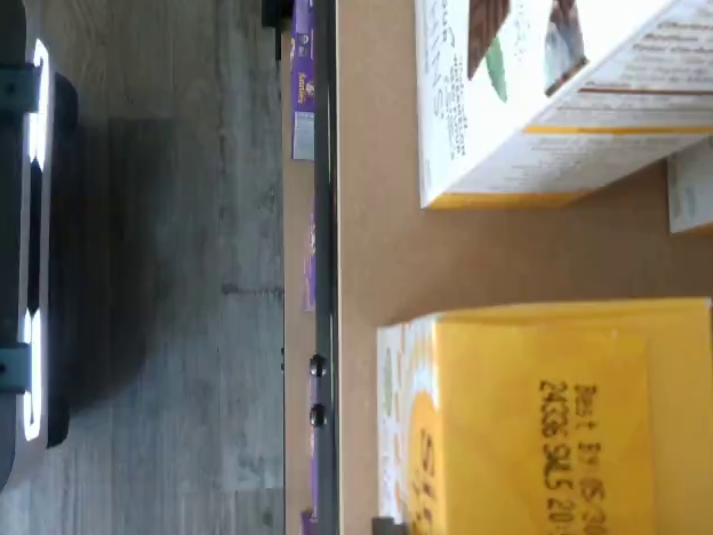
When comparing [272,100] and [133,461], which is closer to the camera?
[133,461]

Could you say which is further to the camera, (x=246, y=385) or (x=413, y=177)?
(x=246, y=385)

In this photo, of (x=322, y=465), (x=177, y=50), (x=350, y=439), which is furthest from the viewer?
(x=177, y=50)

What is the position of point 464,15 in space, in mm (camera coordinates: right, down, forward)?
(28, -66, 184)

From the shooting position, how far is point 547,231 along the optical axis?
25.2 centimetres

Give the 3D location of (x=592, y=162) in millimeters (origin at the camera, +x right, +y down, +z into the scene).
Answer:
(63, -28, 185)

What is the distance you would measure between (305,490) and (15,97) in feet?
1.837

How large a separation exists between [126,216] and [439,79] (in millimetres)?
812

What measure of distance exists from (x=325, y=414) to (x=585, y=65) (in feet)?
0.642

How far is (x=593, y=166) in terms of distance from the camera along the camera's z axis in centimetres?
19.0

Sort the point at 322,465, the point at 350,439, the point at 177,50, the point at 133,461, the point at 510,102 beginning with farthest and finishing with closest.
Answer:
the point at 177,50 → the point at 133,461 → the point at 322,465 → the point at 350,439 → the point at 510,102

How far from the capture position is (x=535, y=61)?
0.453 ft

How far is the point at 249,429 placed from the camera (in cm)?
94.0

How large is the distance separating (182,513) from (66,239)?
1.304 feet

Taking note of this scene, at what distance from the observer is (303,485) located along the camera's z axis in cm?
87.7

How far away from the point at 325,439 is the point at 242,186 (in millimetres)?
734

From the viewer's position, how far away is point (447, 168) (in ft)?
0.685

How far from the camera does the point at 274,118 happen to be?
0.995 m

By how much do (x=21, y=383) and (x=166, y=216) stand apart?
419 mm

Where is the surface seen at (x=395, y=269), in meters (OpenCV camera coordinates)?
(0.014, 0.001, 0.245)

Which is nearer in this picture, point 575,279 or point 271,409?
point 575,279

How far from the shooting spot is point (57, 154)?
0.912 m

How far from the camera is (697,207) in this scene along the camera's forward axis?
24.0cm
